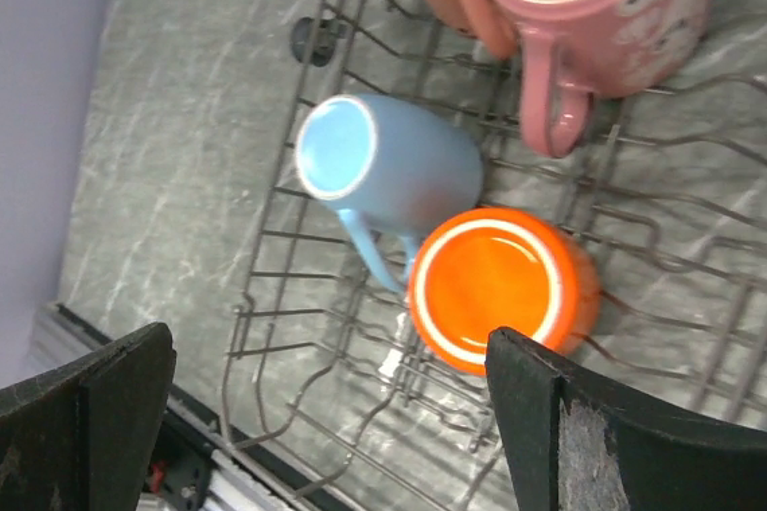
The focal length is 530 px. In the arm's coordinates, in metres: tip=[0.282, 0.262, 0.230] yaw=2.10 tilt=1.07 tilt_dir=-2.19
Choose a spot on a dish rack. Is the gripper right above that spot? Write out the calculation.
Dish rack: pixel (334, 389)
Spot straight below the gripper: (501, 317)
Offset right in the image ≈ -0.174 m
Offset up in the image ≈ -0.065 m
Image right, in the arm's axes = (cos(yaw), sin(yaw)) = (cos(2.10), sin(2.10)) = (-0.505, 0.863)
Image up, in the arm's axes = (-sin(yaw), cos(yaw)) = (-0.863, -0.505)
Move = offset right × image right + offset up × image up = -0.174 × (-0.505, 0.863) + (-0.065) × (-0.863, -0.505) = (0.144, -0.117) m
Target = tip + move = (0.282, 0.262) + (0.144, -0.117) = (0.426, 0.145) m
Length of the move = √(0.144² + (-0.117)²) = 0.186 m
Lined up (within 0.02 m)? 0.186 ≥ 0.02, so no
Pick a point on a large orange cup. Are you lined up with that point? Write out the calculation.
Large orange cup: pixel (495, 268)
Spot straight below the gripper: (501, 317)
Offset right in the image ≈ -0.002 m
Offset up in the image ≈ 0.023 m
Image right, in the arm's axes = (cos(yaw), sin(yaw)) = (cos(2.10), sin(2.10)) = (-0.505, 0.863)
Image up, in the arm's axes = (-sin(yaw), cos(yaw)) = (-0.863, -0.505)
Move = offset right × image right + offset up × image up = -0.002 × (-0.505, 0.863) + 0.023 × (-0.863, -0.505) = (-0.019, -0.013) m
Target = tip + move = (0.282, 0.262) + (-0.019, -0.013) = (0.263, 0.249) m
Length of the move = √((-0.019)² + (-0.013)²) = 0.023 m
Lined up (within 0.02 m)? 0.023 ≥ 0.02, so no
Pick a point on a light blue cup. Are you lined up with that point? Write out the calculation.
Light blue cup: pixel (382, 162)
Spot straight below the gripper: (501, 317)
Offset right in the image ≈ -0.057 m
Offset up in the image ≈ 0.079 m
Image right, in the arm's axes = (cos(yaw), sin(yaw)) = (cos(2.10), sin(2.10)) = (-0.505, 0.863)
Image up, in the arm's axes = (-sin(yaw), cos(yaw)) = (-0.863, -0.505)
Move = offset right × image right + offset up × image up = -0.057 × (-0.505, 0.863) + 0.079 × (-0.863, -0.505) = (-0.039, -0.089) m
Target = tip + move = (0.282, 0.262) + (-0.039, -0.089) = (0.243, 0.173) m
Length of the move = √((-0.039)² + (-0.089)²) = 0.097 m
Lined up (within 0.02 m)? 0.097 ≥ 0.02, so no
